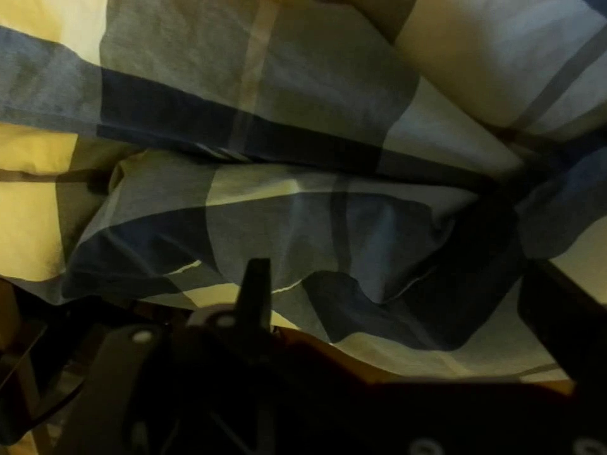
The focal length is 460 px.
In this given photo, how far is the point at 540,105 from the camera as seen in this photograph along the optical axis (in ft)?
0.749

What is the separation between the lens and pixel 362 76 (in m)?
0.226

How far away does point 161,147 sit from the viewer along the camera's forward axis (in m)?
0.284

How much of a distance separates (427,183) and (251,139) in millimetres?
100

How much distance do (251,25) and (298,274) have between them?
0.447 ft

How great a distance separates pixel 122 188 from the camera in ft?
0.946

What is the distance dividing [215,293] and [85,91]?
0.146 metres

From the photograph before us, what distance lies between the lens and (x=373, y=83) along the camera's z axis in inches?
8.93

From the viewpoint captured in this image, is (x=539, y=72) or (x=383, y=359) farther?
(x=383, y=359)

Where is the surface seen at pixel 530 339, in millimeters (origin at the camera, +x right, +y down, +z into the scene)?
(131, 65, 266)

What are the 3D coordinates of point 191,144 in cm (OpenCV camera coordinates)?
(-6.6, -4.9, 27.5)

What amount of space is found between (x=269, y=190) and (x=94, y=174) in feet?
0.472

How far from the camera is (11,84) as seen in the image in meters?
0.272

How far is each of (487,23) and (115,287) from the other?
0.941ft

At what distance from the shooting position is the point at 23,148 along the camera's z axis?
0.317 m

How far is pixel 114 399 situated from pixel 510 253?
8.20 inches

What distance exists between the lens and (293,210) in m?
0.259

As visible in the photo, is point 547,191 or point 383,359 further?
point 383,359

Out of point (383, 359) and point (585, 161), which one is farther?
point (383, 359)

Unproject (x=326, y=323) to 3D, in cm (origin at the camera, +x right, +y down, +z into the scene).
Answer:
(1.5, 6.2, 29.7)

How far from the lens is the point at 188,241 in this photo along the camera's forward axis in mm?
275
